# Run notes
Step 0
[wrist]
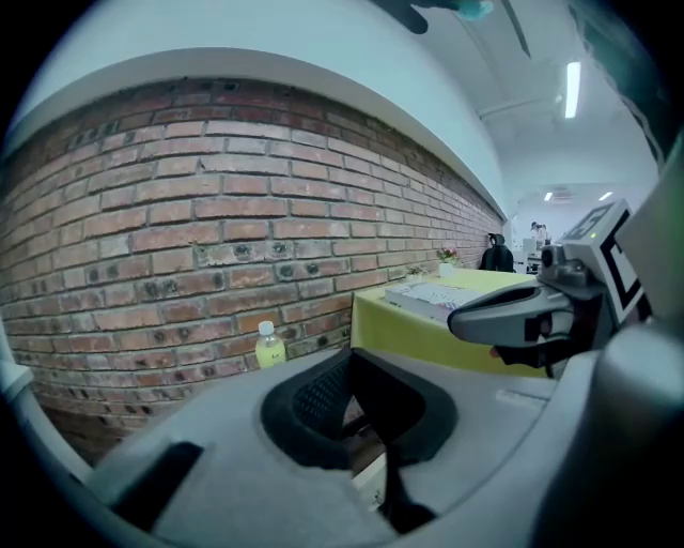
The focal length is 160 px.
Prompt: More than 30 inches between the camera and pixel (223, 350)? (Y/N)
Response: N.

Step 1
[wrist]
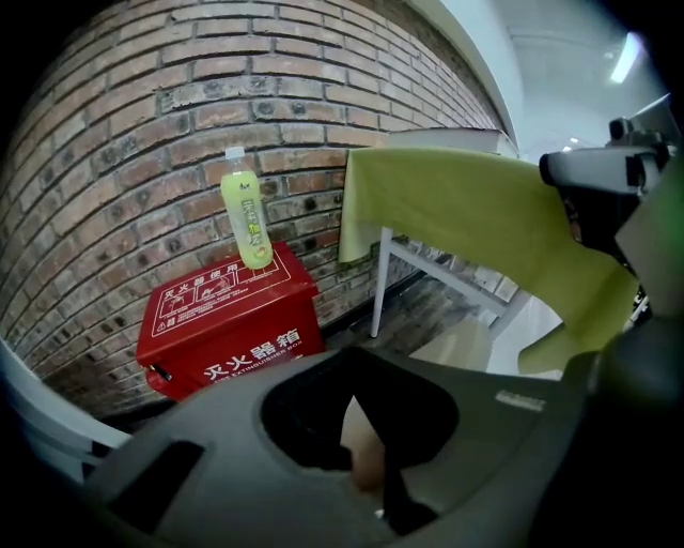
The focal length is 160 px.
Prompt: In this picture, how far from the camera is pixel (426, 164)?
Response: Approximately 9.3 inches.

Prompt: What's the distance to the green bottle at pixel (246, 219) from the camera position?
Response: Approximately 9.4 inches.

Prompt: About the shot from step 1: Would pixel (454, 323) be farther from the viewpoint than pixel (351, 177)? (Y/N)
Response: Y.

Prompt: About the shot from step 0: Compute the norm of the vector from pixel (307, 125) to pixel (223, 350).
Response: Approximately 27.4 inches.

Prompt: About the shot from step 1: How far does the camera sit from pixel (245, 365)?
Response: Approximately 10.9 inches.

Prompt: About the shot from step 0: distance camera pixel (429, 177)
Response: Approximately 30.1 inches.

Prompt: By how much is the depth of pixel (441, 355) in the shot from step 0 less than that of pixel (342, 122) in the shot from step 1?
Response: 2.3 inches.

